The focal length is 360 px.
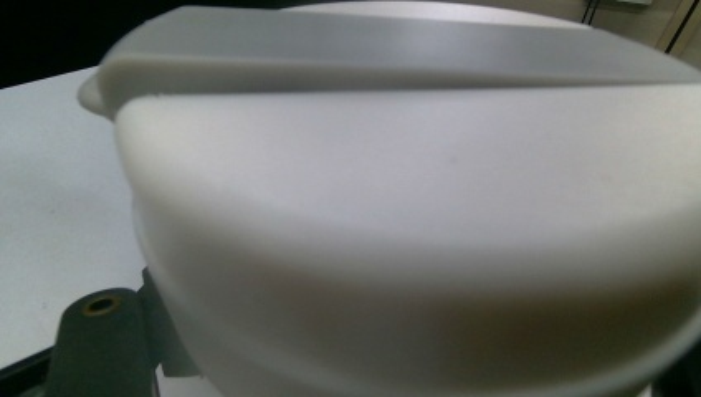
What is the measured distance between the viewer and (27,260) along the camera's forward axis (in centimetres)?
17.4

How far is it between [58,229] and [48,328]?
66 mm

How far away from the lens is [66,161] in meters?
0.240

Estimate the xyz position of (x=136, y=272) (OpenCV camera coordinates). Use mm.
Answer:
(-102, 35, 170)

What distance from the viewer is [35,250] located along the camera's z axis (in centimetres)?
17.9

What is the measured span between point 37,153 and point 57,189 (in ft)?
0.185

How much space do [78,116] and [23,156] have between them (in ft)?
0.195

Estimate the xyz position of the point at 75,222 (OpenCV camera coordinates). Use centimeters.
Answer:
(-15.0, 1.3, 19.5)

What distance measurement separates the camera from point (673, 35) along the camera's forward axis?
0.992 m

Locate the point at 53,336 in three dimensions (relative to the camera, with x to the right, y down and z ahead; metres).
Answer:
(-0.120, 0.056, 0.144)

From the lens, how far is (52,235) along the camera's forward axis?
7.35 inches

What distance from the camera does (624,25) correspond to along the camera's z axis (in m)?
1.038

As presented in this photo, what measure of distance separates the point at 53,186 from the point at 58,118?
0.101 m

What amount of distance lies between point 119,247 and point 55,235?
38mm

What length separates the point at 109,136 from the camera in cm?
26.6

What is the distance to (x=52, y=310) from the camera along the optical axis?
15.4 centimetres

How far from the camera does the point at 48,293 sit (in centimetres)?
16.0

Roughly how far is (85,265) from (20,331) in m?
0.035
